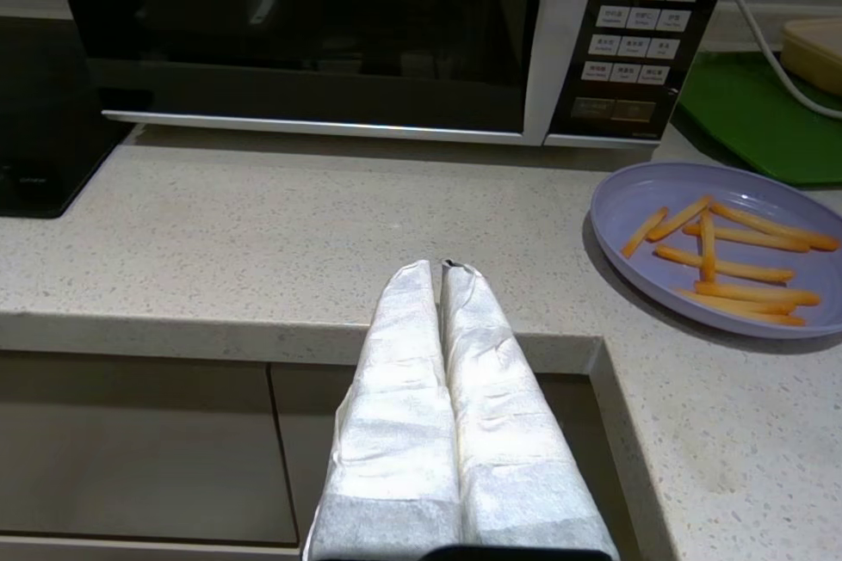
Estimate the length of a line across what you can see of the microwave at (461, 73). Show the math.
Physical size ≈ 47.5 cm
Edge pixels: (91, 73), (686, 73)
Size in the image = 686 - 91 = 595 px
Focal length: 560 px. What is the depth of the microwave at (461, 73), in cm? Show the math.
Distance = focal length · physical size / size in the image = 560 · 47.5 / 595 = 44.7 cm
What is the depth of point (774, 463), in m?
0.283
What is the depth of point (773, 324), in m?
0.322
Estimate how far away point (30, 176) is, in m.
0.456
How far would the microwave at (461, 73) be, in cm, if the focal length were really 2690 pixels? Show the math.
Distance = focal length · physical size / size in the image = 2690 · 47.5 / 595 = 214.7 cm
